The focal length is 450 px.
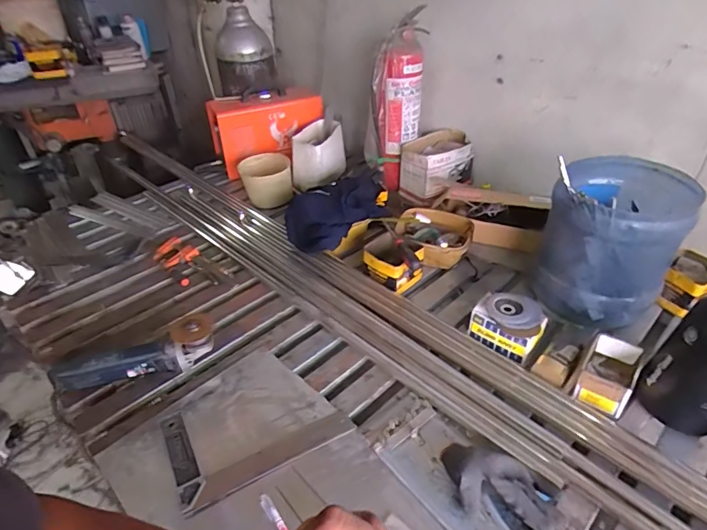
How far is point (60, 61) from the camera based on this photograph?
158.7cm

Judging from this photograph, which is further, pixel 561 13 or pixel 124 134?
pixel 124 134

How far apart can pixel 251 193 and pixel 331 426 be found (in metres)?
0.857

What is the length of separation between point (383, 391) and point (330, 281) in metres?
0.328

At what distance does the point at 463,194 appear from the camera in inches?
43.43

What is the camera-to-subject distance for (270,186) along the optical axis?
1.402 meters

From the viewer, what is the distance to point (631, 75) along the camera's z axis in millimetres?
1020

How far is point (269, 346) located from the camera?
95.1 centimetres

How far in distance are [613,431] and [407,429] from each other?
35.7cm

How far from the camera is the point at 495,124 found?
1302 millimetres

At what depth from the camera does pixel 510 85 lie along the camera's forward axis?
1.219 meters

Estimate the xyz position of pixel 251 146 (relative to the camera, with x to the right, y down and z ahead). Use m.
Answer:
(-0.344, -0.399, 1.522)

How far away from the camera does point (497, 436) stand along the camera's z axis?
0.759 m

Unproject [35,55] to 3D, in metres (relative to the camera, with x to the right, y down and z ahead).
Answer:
(-1.081, -0.712, 1.534)

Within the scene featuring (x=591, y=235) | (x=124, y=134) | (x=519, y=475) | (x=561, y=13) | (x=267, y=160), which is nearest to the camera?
(x=519, y=475)

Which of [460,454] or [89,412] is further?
[89,412]

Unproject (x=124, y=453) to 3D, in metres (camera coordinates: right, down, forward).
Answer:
(-0.382, 0.314, 0.754)

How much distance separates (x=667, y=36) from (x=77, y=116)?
1.948 metres

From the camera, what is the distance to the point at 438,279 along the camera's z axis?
1118mm

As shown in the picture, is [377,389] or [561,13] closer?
[377,389]

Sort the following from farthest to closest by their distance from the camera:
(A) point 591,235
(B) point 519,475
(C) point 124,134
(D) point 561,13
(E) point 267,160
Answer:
(C) point 124,134 > (E) point 267,160 > (D) point 561,13 > (A) point 591,235 > (B) point 519,475

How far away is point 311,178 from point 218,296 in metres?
0.520

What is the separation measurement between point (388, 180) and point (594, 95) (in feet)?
1.926
